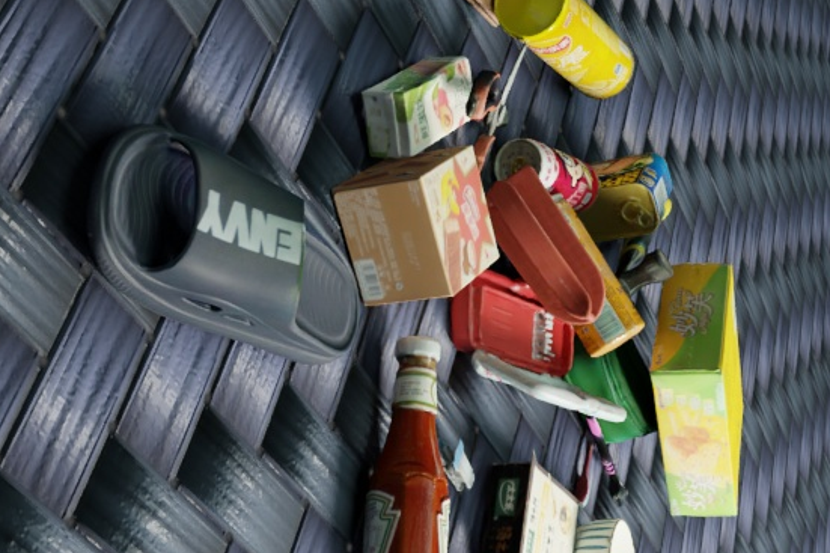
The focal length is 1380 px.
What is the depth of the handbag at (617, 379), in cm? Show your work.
Endpoints: (630, 339), (630, 440)
Actual size ≈ 10.1 cm
Apparent size = 440 − 339 = 101 px
Distance from the camera = focal length × actual size / apparent size = 1380 × 10.1 / 101 = 138.0 cm
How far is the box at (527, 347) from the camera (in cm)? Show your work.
Endpoints: (472, 282), (623, 421)
Actual size ≈ 18.2 cm
Apparent size = √((623 − 472)² + (421 − 282)²) = 205 px
Distance from the camera = focal length × actual size / apparent size = 1380 × 18.2 / 205 = 122.5 cm
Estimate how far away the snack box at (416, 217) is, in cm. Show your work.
Endpoints: (345, 242), (490, 213)
Actual size ≈ 11.1 cm
Apparent size = √((490 − 345)² + (242 − 213)²) = 148 px
Distance from the camera = focal length × actual size / apparent size = 1380 × 11.1 / 148 = 103.5 cm
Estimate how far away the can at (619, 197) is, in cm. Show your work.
Endpoints: (577, 212), (670, 212)
Actual size ≈ 9.4 cm
Apparent size = 670 − 577 = 93 px
Distance from the camera = focal length × actual size / apparent size = 1380 × 9.4 / 93 = 139.5 cm
